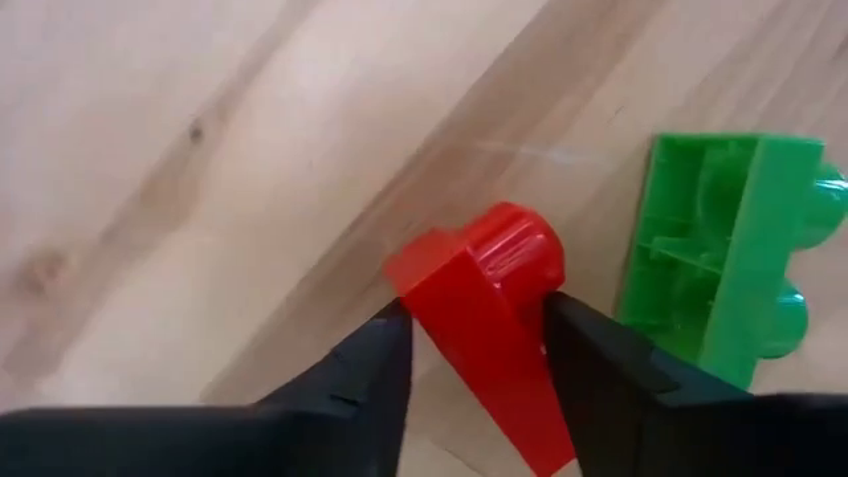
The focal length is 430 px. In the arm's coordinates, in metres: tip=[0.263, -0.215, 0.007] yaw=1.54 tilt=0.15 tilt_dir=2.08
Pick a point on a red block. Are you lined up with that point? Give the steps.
Red block: at (486, 322)
Going straight down, the gripper lands at: (467, 318)
Error right in the picture ≈ -0.001 m
Error up in the picture ≈ 0.011 m
Picture right, in the arm's axes = (cos(yaw), sin(yaw)) = (cos(1.54), sin(1.54)) = (0.031, 1.000)
Picture up, in the arm's axes = (-sin(yaw), cos(yaw)) = (-1.000, 0.031)
Move = error right × picture right + error up × picture up = -0.001 × (0.031, 1.000) + 0.011 × (-1.000, 0.031) = (-0.011, -0.001) m
New position = tip + move = (0.263, -0.215) + (-0.011, -0.001) = (0.252, -0.216) m
Distance to move = √((-0.011)² + (-0.001)²) = 0.011 m
Lined up (within 0.02 m)? 0.011 < 0.02, so yes
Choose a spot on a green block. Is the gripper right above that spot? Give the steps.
Green block: at (722, 256)
Going straight down, the gripper lands at: (467, 318)
Error right in the picture ≈ 0.053 m
Error up in the picture ≈ 0.020 m
Picture right, in the arm's axes = (cos(yaw), sin(yaw)) = (cos(1.54), sin(1.54)) = (0.031, 1.000)
Picture up, in the arm's axes = (-sin(yaw), cos(yaw)) = (-1.000, 0.031)
Move = error right × picture right + error up × picture up = 0.053 × (0.031, 1.000) + 0.020 × (-1.000, 0.031) = (-0.018, 0.054) m
New position = tip + move = (0.263, -0.215) + (-0.018, 0.054) = (0.245, -0.161) m
Distance to move = √((-0.018)² + 0.054²) = 0.057 m
Lined up (within 0.02 m)? 0.057 ≥ 0.02, so no
